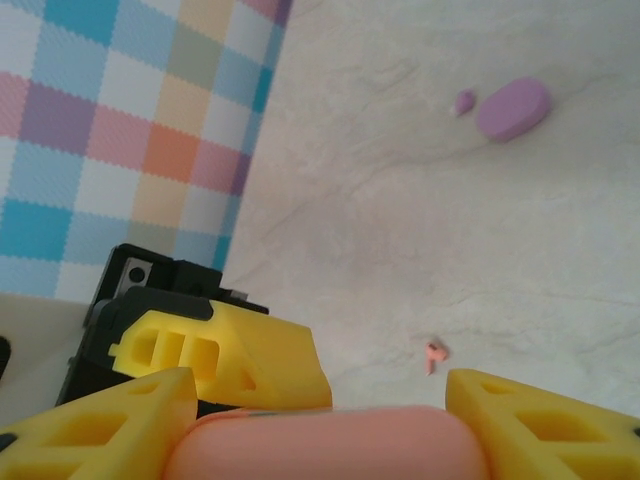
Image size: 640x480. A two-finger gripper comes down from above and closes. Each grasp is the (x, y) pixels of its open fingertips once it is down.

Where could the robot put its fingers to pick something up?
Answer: [[454, 97], [475, 114]]

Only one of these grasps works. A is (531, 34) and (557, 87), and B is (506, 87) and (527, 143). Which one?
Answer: B

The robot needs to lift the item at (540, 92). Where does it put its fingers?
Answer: [[497, 83], [536, 149]]

